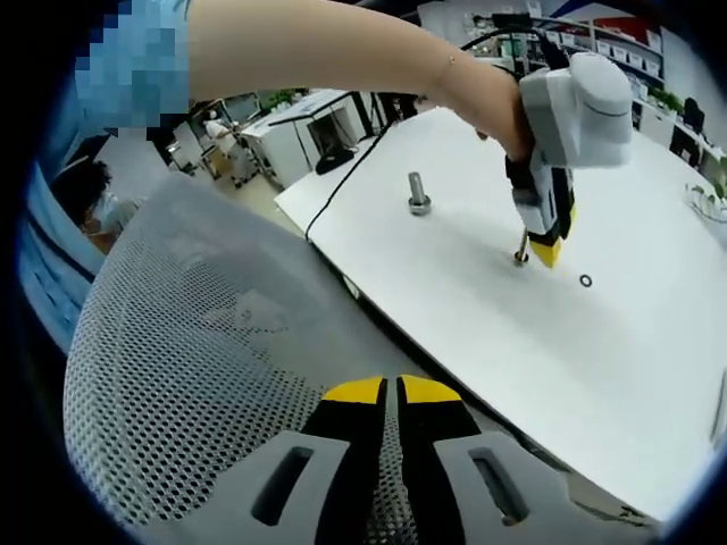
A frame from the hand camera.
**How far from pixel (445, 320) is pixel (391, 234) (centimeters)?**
16.5 cm

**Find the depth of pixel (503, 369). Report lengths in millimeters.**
203 mm

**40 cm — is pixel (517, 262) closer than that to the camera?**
yes

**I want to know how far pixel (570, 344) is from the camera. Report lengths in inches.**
7.5 in

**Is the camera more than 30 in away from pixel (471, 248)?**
no

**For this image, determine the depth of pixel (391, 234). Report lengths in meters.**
0.365 m

